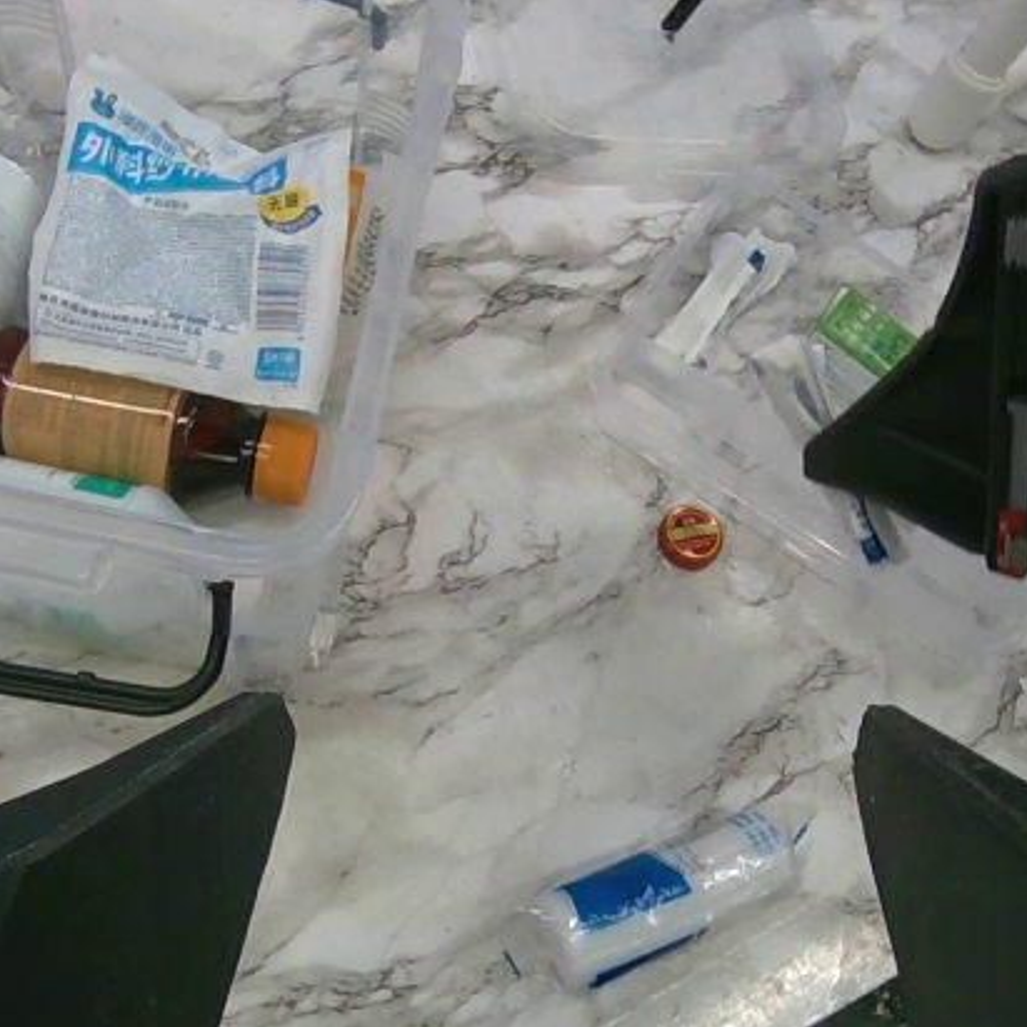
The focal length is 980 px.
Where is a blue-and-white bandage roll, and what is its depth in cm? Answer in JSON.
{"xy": [663, 895], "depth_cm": 30.8}
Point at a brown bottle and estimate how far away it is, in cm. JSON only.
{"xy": [136, 426], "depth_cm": 29.9}
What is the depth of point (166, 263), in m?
0.30
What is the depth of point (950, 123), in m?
0.50
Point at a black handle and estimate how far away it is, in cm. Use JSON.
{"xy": [73, 688], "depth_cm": 24.2}
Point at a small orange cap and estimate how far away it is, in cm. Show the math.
Location: (688, 530)
Endpoints: (658, 538), (723, 538)
Apparent size = 723 - 658 = 65 px
Actual size ≈ 2.7 cm
Depth = focal length · actual size / apparent size = 980 · 2.7 / 65 = 40.7 cm
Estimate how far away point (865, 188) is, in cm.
49.8
